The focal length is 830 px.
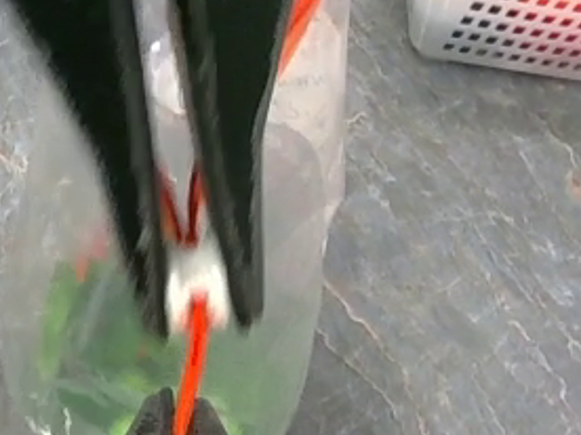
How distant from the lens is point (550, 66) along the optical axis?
552 millimetres

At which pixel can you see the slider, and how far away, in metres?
[194,282], 0.128 metres

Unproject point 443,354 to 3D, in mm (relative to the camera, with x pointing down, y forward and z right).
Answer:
(71, 432, 78)

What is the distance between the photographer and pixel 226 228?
0.12 metres

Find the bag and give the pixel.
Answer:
[289,202]

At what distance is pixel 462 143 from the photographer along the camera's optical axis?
1.695ft

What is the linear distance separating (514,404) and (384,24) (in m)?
0.27

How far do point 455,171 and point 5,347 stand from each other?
0.912ft

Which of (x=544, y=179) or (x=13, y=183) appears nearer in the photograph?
(x=13, y=183)

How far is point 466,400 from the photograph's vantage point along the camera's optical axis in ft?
1.38

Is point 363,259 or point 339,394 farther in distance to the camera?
point 363,259

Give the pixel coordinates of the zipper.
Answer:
[190, 375]

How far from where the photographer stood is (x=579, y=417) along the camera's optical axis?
1.408 ft

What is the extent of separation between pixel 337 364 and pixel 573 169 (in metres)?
0.21

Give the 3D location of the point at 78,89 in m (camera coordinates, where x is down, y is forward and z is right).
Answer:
(-0.016, 0.102, -0.026)

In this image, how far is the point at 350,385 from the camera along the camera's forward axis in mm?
410

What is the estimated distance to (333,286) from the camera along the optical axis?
440 mm

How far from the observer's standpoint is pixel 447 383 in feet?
1.39

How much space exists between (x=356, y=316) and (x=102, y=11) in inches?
13.75
